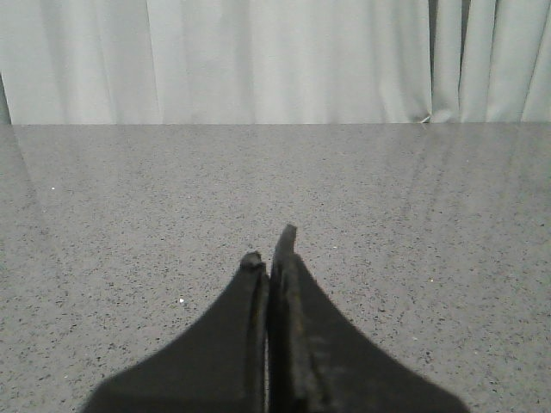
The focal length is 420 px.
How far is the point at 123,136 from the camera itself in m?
0.772

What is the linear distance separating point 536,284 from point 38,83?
0.851 m

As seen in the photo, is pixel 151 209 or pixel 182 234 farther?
pixel 151 209

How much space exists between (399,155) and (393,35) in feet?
0.781

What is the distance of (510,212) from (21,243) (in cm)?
55.2

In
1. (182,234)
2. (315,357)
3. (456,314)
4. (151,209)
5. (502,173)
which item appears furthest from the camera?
(502,173)

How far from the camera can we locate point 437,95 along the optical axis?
80.8 centimetres

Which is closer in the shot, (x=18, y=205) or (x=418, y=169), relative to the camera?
(x=18, y=205)

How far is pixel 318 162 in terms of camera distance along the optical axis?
652mm

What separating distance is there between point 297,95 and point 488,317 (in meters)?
0.561

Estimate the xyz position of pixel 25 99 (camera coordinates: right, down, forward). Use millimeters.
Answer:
(-481, -169, 817)

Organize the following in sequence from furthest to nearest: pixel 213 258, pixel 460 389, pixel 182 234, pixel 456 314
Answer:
pixel 182 234
pixel 213 258
pixel 456 314
pixel 460 389

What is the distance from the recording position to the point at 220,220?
1.615 ft

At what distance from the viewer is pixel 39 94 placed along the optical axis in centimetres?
81.2

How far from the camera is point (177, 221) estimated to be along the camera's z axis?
0.491 metres

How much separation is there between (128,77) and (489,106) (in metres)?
0.689

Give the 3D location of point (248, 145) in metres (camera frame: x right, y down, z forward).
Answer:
(-0.048, -0.071, 0.721)

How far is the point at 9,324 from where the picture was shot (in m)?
0.344

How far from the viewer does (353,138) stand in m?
0.754

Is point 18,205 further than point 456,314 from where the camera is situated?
Yes

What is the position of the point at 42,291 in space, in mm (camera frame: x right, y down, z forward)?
(-209, 93, 382)

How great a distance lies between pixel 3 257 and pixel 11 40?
1.704ft

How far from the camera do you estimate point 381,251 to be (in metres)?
0.433
